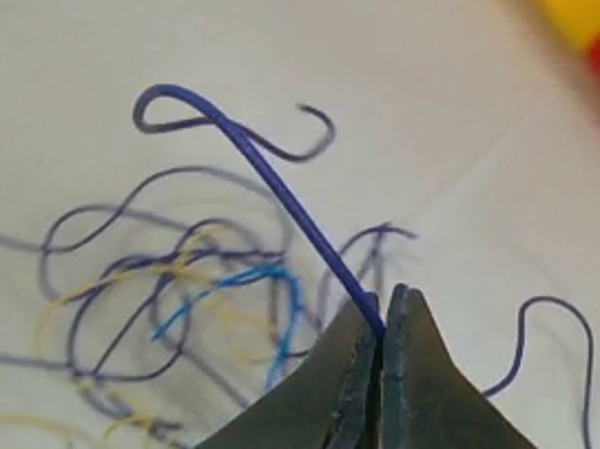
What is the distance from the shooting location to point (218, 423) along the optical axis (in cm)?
34.5

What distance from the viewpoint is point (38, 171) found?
1.287ft

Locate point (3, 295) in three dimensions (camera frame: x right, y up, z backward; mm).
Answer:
(-120, -29, -377)

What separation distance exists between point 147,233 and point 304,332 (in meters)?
0.08

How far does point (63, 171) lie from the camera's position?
39.0 centimetres

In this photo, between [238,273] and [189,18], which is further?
[189,18]

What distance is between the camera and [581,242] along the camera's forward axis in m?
0.34

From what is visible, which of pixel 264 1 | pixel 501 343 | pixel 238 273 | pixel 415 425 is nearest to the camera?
pixel 415 425

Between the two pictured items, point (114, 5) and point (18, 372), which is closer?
point (18, 372)

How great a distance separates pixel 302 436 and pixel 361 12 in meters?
0.33

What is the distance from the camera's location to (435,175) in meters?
0.36

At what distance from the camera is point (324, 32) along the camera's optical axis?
390mm

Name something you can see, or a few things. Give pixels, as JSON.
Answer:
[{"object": "purple wire", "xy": [286, 202]}]

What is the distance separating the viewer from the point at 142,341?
0.36 meters

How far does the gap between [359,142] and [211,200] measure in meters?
0.07

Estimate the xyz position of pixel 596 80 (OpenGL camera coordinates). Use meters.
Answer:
(0.127, 0.062, -0.361)

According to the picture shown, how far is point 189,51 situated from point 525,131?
154 mm

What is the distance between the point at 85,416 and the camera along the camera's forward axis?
35.5cm
